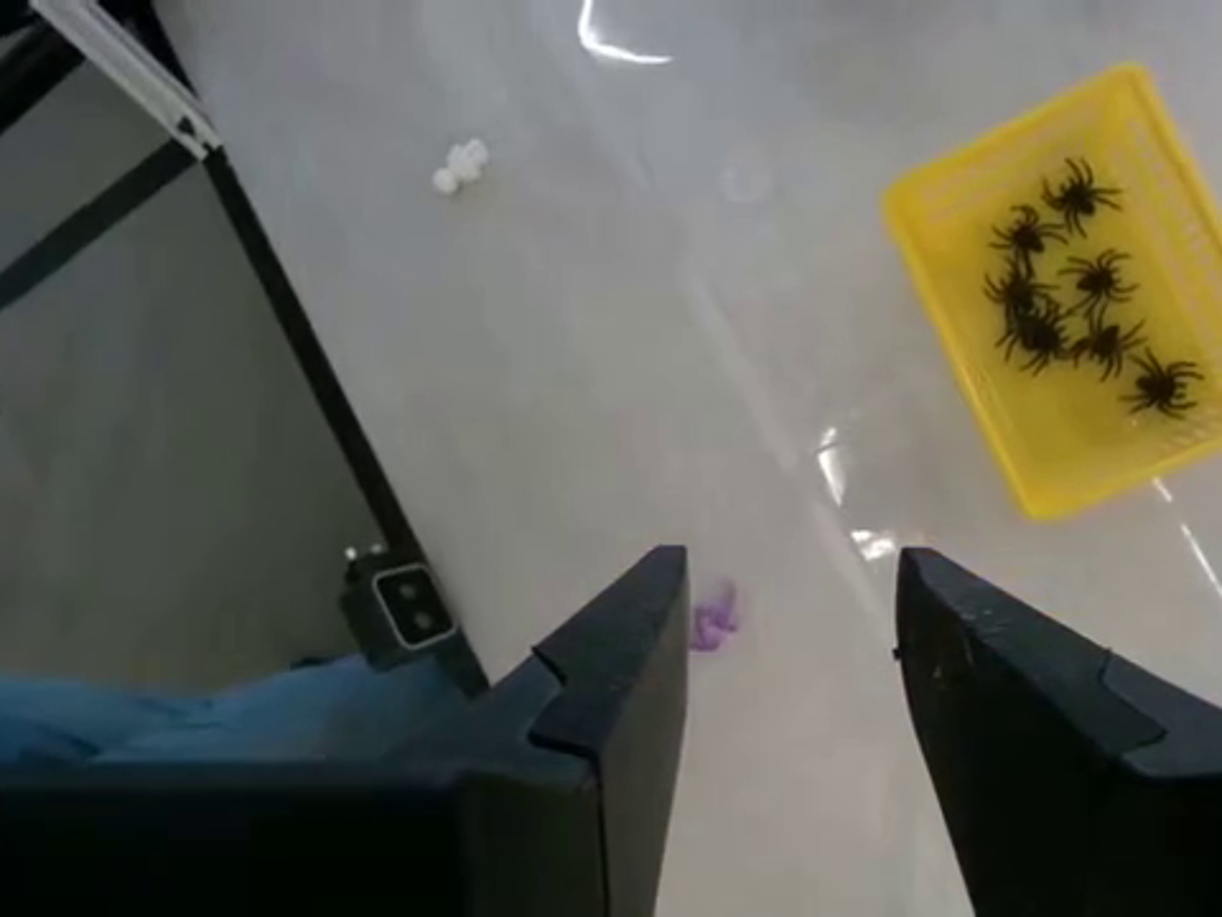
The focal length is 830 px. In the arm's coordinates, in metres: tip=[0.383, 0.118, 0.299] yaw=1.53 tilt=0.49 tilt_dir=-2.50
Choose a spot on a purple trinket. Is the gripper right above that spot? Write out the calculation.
Purple trinket: at (719, 612)
Where the gripper would land: (956, 500)
Offset right in the picture ≈ -0.116 m
Offset up in the picture ≈ -0.058 m
Picture right, in the arm's axes = (cos(yaw), sin(yaw)) = (cos(1.53), sin(1.53)) = (0.041, 0.999)
Picture up, in the arm's axes = (-sin(yaw), cos(yaw)) = (-0.999, 0.041)
Move = offset right × picture right + offset up × picture up = -0.116 × (0.041, 0.999) + (-0.058) × (-0.999, 0.041) = (0.053, -0.118) m
New position = tip + move = (0.383, 0.118) + (0.053, -0.118) = (0.436, 0.000) m
Distance to move = √(0.053² + (-0.118)²) = 0.129 m
Lined up (within 0.02 m)? 0.129 ≥ 0.02, so no
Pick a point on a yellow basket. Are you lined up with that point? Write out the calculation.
Yellow basket: at (1095, 284)
Where the gripper would land: (956, 500)
Offset right in the picture ≈ 0.062 m
Offset up in the picture ≈ 0.099 m
Picture right, in the arm's axes = (cos(yaw), sin(yaw)) = (cos(1.53), sin(1.53)) = (0.041, 0.999)
Picture up, in the arm's axes = (-sin(yaw), cos(yaw)) = (-0.999, 0.041)
Move = offset right × picture right + offset up × picture up = 0.062 × (0.041, 0.999) + 0.099 × (-0.999, 0.041) = (-0.096, 0.066) m
New position = tip + move = (0.383, 0.118) + (-0.096, 0.066) = (0.287, 0.184) m
Distance to move = √((-0.096)² + 0.066²) = 0.116 m
Lined up (within 0.02 m)? 0.116 ≥ 0.02, so no
